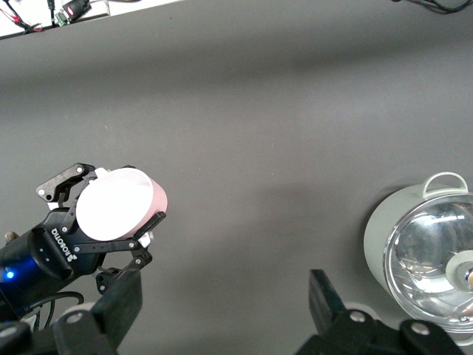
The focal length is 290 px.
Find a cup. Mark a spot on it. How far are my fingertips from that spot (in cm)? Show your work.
Where the fingertips would meet: pixel (219, 282), depth ≈ 16.4 cm
Cup: pixel (119, 211), depth ≈ 31.4 cm
Ahead = object depth − fingertip depth = 31.4 − 16.4 = 15.0 cm
Right of the fingertips ≈ -12.0 cm
Down from the fingertips ≈ -2.4 cm
Distance = √(ahead² + right² + down²) = √(15.0² + (-12.0)² + (-2.4)²) = 19.4 cm
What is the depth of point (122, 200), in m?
0.318
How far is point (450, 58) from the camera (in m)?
0.568
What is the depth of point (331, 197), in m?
0.618
